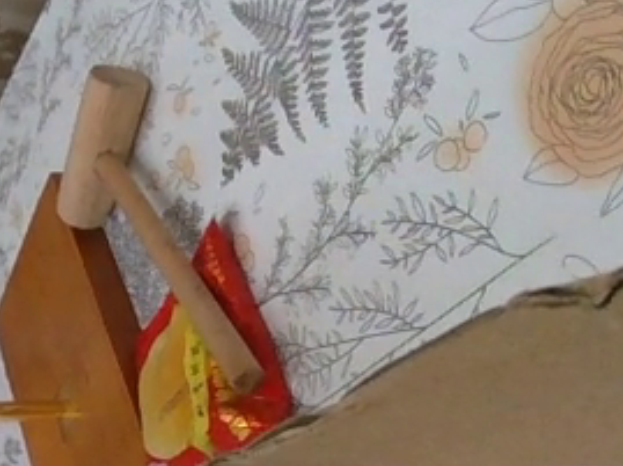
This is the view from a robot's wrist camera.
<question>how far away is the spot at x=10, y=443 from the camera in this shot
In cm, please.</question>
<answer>53.8 cm</answer>
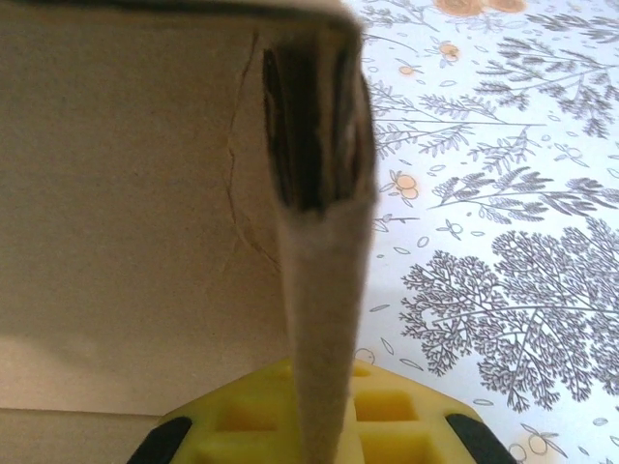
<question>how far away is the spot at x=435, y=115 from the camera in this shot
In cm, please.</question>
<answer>23.4 cm</answer>
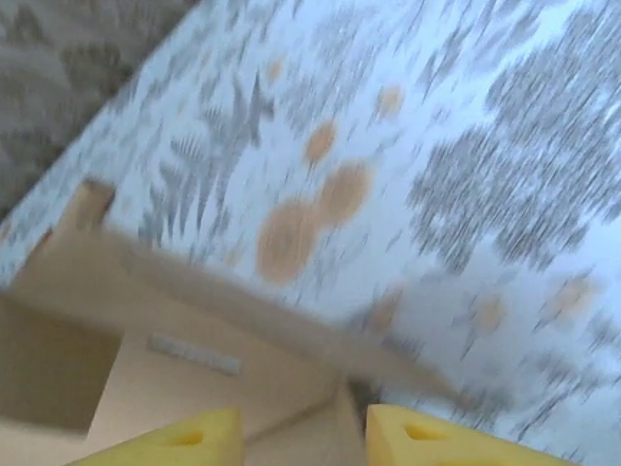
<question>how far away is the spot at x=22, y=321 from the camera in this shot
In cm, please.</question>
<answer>15.2 cm</answer>
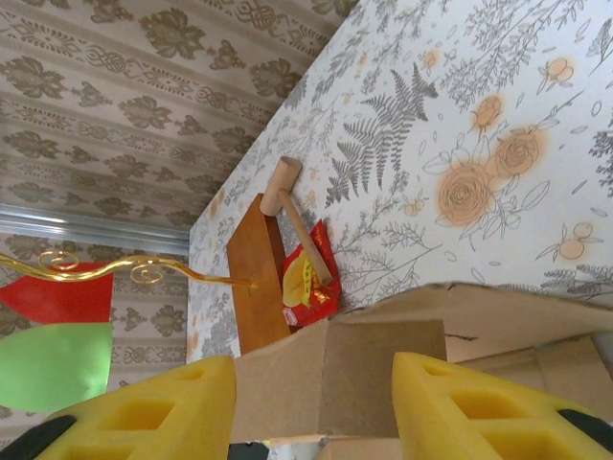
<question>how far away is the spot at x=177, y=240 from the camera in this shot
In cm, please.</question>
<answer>85.5 cm</answer>
